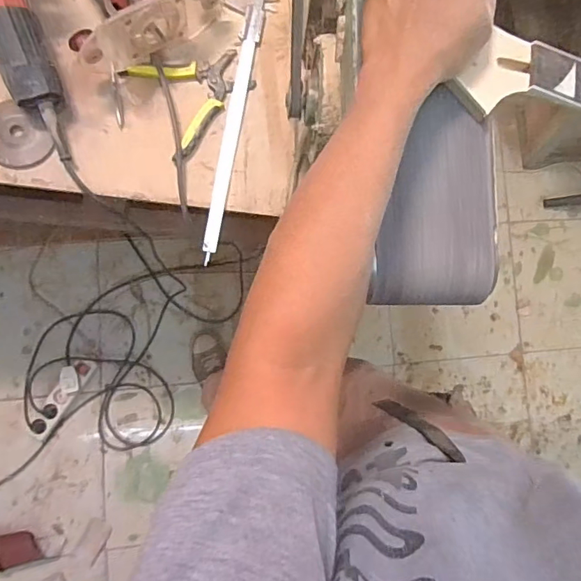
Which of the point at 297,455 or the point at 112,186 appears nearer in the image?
the point at 297,455

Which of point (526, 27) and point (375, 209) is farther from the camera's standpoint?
point (526, 27)

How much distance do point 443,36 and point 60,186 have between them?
499mm

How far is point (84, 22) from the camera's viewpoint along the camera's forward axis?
0.624 meters

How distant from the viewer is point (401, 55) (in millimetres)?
327

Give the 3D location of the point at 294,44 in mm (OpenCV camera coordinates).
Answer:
(6, -266, 497)

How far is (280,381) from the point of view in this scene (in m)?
0.256

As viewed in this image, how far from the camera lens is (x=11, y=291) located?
126.6 cm

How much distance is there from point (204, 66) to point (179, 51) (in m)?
0.038

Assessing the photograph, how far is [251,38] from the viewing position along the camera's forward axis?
64.5cm

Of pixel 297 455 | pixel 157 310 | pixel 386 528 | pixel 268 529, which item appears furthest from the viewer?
pixel 157 310

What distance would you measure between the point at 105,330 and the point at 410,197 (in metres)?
1.093

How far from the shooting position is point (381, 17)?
1.149 ft

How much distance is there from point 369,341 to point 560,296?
595mm

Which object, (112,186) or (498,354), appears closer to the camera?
(112,186)

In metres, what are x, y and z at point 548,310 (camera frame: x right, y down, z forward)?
(0.769, 0.060, 1.359)

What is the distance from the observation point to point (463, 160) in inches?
15.06

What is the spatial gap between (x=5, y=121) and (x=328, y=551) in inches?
24.87

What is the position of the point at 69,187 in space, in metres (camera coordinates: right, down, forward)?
(-0.281, -0.133, 0.618)

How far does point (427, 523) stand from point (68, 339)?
1.173 meters

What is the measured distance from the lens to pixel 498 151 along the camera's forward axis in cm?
138.3

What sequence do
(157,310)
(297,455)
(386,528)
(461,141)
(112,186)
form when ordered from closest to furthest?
1. (297,455)
2. (386,528)
3. (461,141)
4. (112,186)
5. (157,310)

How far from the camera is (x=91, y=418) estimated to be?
1.254 m
